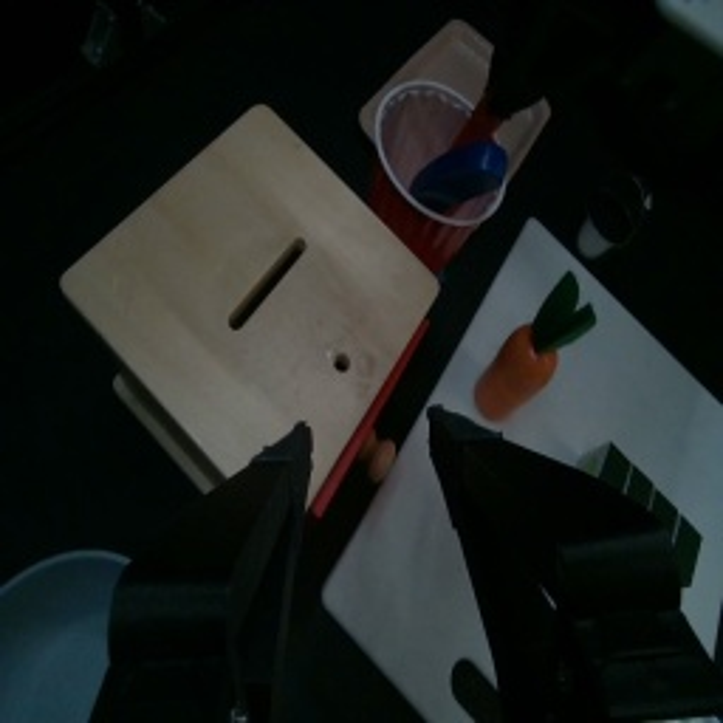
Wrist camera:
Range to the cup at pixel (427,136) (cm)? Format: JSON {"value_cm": 35.5}
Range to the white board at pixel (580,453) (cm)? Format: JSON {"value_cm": 39.0}
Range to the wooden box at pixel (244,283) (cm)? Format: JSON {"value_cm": 24.0}
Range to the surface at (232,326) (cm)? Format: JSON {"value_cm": 23.7}
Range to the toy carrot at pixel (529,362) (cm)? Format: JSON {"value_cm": 31.0}
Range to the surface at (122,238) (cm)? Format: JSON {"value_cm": 23.2}
